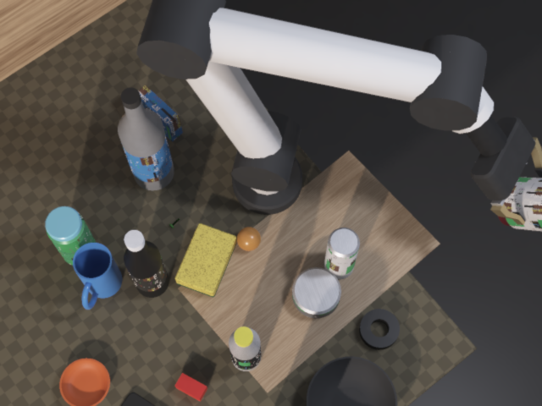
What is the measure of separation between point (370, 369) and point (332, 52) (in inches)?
22.37

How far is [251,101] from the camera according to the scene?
1430mm

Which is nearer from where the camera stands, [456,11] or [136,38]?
[136,38]

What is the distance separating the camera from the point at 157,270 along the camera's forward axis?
1544 millimetres

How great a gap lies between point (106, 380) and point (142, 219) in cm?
30.0

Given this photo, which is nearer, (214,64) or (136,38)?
(214,64)

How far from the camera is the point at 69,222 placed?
155.3 cm

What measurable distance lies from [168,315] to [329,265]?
0.298 meters

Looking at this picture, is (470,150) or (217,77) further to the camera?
(470,150)

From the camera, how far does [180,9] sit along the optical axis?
1.236 meters

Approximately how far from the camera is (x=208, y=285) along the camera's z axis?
64.18 inches

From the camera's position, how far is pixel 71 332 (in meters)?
1.634

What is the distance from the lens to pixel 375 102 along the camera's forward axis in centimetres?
281.3

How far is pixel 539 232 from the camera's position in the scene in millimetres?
2660

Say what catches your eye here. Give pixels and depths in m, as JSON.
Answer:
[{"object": "can", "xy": [316, 293], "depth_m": 1.621}, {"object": "mug", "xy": [93, 266], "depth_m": 1.670}]

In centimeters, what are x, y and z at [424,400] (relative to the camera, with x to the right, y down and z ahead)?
(40.9, 52.6, 248.9)

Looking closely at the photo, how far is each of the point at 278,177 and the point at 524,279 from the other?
1287mm

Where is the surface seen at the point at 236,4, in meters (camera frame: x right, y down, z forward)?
(-0.108, -0.624, 2.941)
